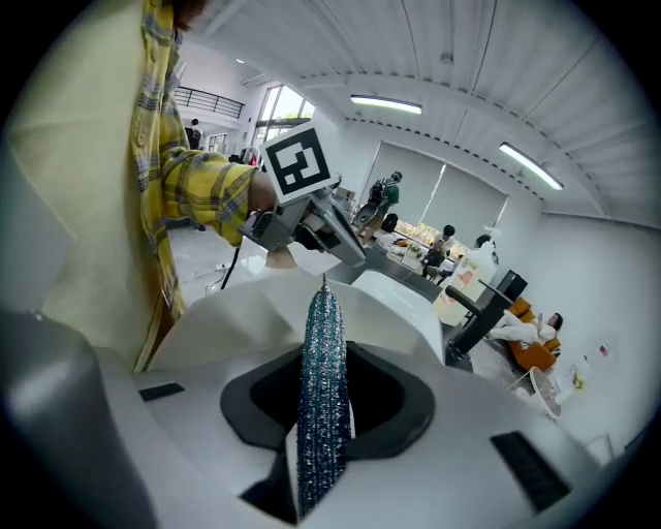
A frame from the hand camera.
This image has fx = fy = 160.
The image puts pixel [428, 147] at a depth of 2.7 m.
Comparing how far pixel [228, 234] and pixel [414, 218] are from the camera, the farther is pixel [414, 218].
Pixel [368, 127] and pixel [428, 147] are 1.5 m apart.
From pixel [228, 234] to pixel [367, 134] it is 4.5 m.
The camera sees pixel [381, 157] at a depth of 3.3 m.
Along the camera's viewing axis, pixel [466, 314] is 0.4 m out.
